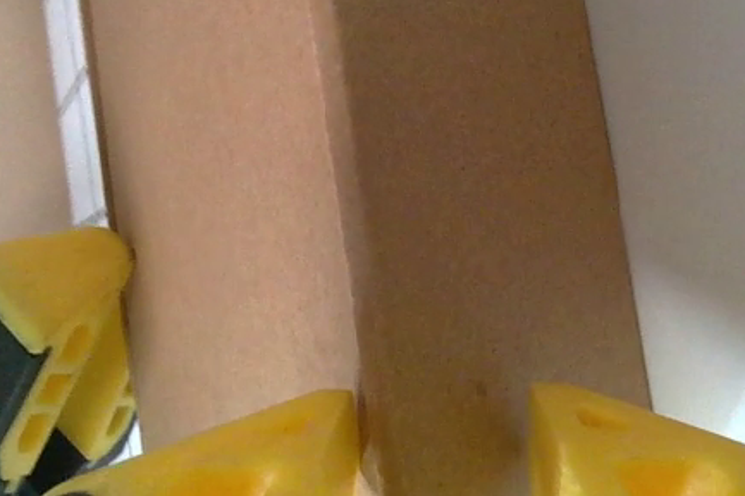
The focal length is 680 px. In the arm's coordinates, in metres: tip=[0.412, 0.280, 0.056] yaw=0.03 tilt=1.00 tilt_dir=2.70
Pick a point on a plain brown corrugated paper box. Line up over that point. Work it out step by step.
Plain brown corrugated paper box: at (362, 166)
Spot straight below the gripper: (439, 423)
Error right in the picture ≈ -0.005 m
Error up in the picture ≈ 0.035 m
Picture right, in the arm's axes = (cos(yaw), sin(yaw)) = (cos(0.03), sin(0.03)) = (1.000, 0.030)
Picture up, in the arm's axes = (-sin(yaw), cos(yaw)) = (-0.030, 1.000)
Move = error right × picture right + error up × picture up = -0.005 × (1.000, 0.030) + 0.035 × (-0.030, 1.000) = (-0.006, 0.035) m
Target = tip + move = (0.412, 0.280) + (-0.006, 0.035) = (0.406, 0.315) m
Distance to move = √((-0.006)² + 0.035²) = 0.036 m
Lined up to begin with (within 0.02 m)? 0.036 ≥ 0.02, so no
